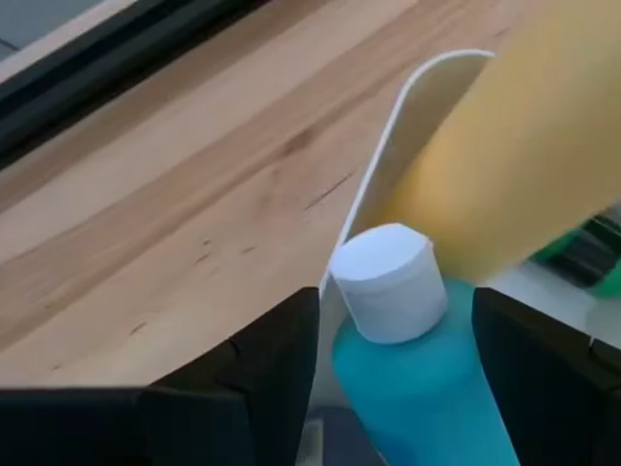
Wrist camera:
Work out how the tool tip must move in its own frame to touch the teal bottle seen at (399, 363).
0 mm left / 12 mm down / 6 mm back

